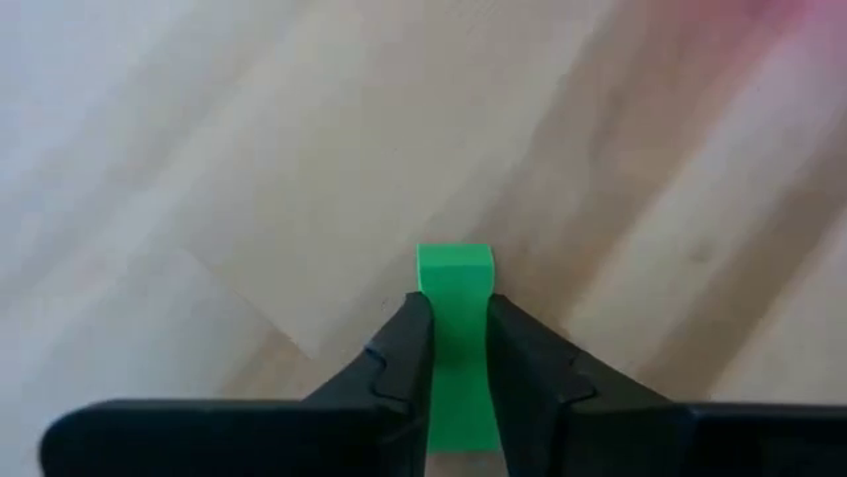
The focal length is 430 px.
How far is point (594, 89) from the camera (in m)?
0.116
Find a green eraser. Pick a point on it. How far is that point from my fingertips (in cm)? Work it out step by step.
Where the fingertips would meet: pixel (466, 318), depth ≈ 11.0 cm
Green eraser: pixel (454, 265), depth ≈ 9.9 cm
Ahead = object depth - fingertip depth = 9.9 - 11.0 = -1.1 cm
Right of the fingertips ≈ -0.4 cm
Down from the fingertips ≈ -1.4 cm
Distance = √(ahead² + right² + down²) = √((-1.1)² + (-0.4)² + (-1.4)²) = 1.8 cm
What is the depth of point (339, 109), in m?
0.112
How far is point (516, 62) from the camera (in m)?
0.115
